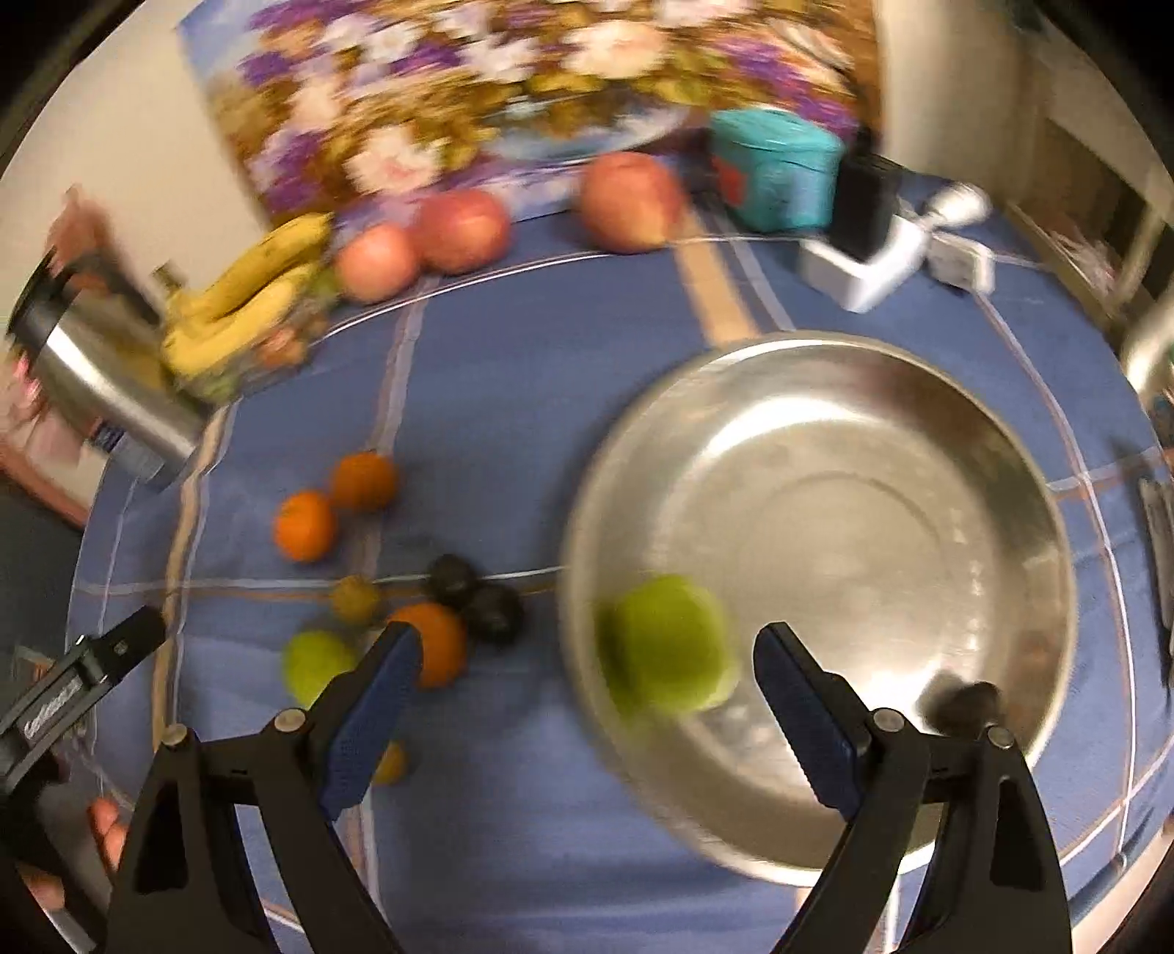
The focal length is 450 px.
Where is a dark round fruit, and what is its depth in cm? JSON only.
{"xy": [454, 577], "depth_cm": 18.6}
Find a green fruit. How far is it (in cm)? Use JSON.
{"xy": [315, 657], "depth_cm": 16.9}
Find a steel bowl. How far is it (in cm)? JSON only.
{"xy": [825, 481], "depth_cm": 18.9}
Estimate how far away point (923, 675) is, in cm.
14.4
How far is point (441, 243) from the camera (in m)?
0.280
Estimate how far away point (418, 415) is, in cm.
25.3
